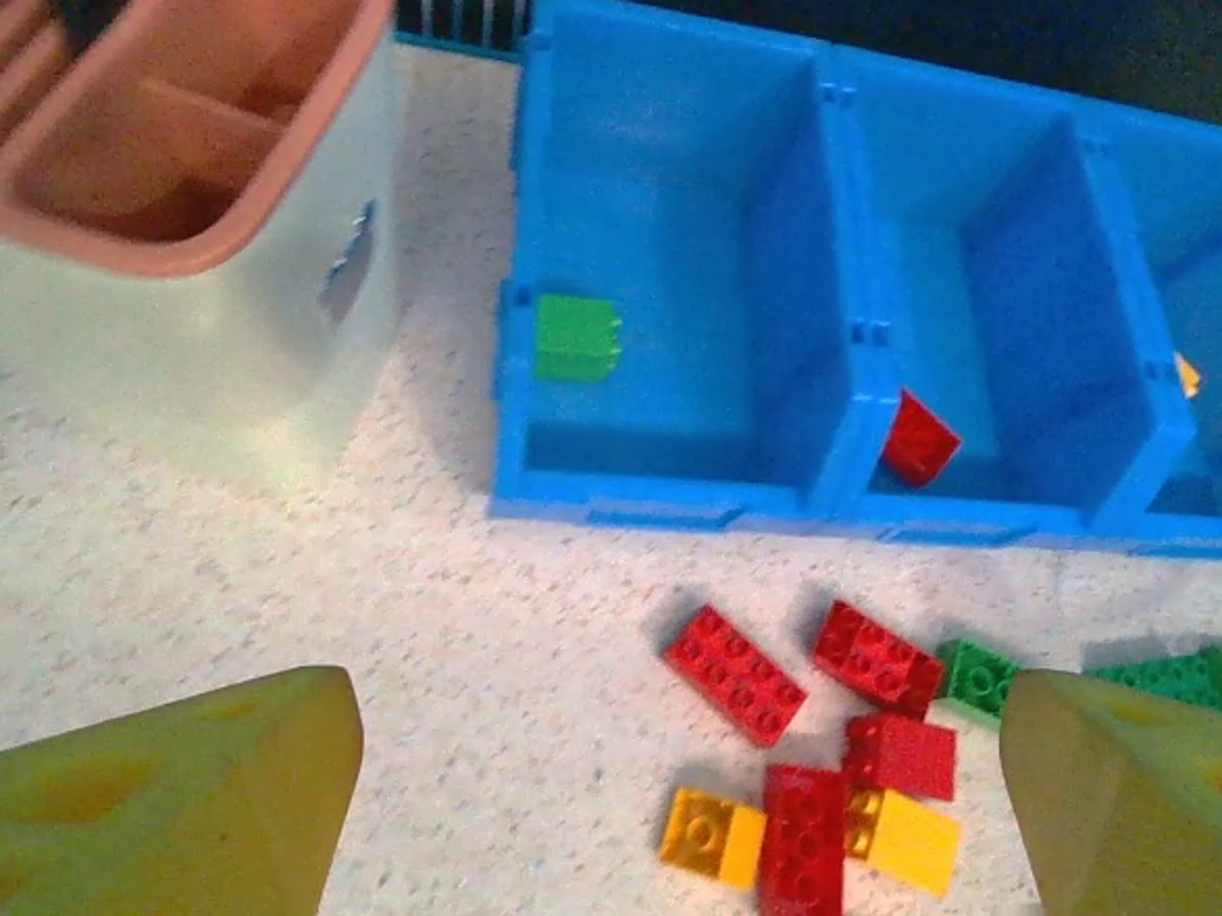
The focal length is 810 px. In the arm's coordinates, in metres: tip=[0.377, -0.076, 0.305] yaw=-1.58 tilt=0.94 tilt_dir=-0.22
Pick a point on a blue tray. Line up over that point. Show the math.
Blue tray: pixel (821, 227)
Spot straight below the gripper: (492, 771)
Gap right in the image ≈ 0.121 m
Gap up in the image ≈ 0.233 m
Image right, in the arm's axes = (cos(yaw), sin(yaw)) = (cos(-1.58), sin(-1.58)) = (-0.009, -1.000)
Image up, in the arm's axes = (-sin(yaw), cos(yaw)) = (1.000, -0.009)
Move = gap right × image right + gap up × image up = 0.121 × (-0.009, -1.000) + 0.233 × (1.000, -0.009) = (0.232, -0.123) m
New position = tip + move = (0.377, -0.076) + (0.232, -0.123) = (0.609, -0.199) m
Length of the move = √(0.232² + (-0.123)²) = 0.263 m
Already lined up (within 0.02 m)? 0.263 ≥ 0.02, so no
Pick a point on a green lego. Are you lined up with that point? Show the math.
Green lego: pixel (575, 327)
Spot straight below the gripper: (492, 771)
Gap right in the image ≈ 0.018 m
Gap up in the image ≈ 0.203 m
Image right, in the arm's axes = (cos(yaw), sin(yaw)) = (cos(-1.58), sin(-1.58)) = (-0.009, -1.000)
Image up, in the arm's axes = (-sin(yaw), cos(yaw)) = (1.000, -0.009)
Move = gap right × image right + gap up × image up = 0.018 × (-0.009, -1.000) + 0.203 × (1.000, -0.009) = (0.203, -0.020) m
New position = tip + move = (0.377, -0.076) + (0.203, -0.020) = (0.580, -0.096) m
Length of the move = √(0.203² + (-0.020)²) = 0.204 m
Lined up (within 0.02 m)? 0.204 ≥ 0.02, so no
